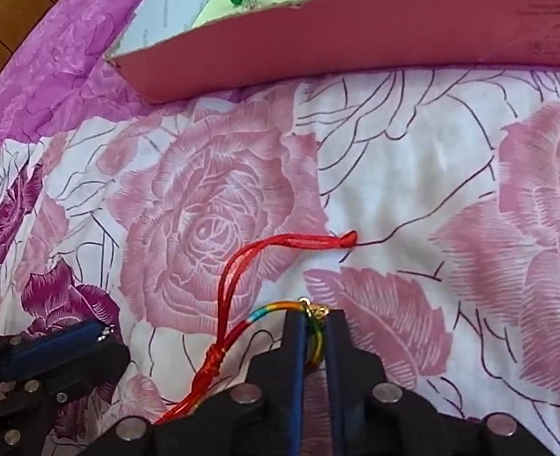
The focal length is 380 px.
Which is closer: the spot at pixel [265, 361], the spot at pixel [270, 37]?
spot at pixel [265, 361]

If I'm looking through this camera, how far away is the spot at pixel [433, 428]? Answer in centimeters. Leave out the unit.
6.2

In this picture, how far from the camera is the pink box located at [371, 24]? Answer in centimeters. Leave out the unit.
12.8

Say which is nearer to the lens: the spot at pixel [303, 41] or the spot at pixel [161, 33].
spot at pixel [303, 41]

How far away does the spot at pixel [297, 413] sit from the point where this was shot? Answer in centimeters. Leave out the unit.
7.7

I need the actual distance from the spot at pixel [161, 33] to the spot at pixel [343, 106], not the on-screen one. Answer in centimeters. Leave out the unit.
15.5

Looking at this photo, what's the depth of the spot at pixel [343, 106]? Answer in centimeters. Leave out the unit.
15.0

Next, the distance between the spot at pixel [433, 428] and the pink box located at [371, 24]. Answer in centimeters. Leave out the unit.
13.7

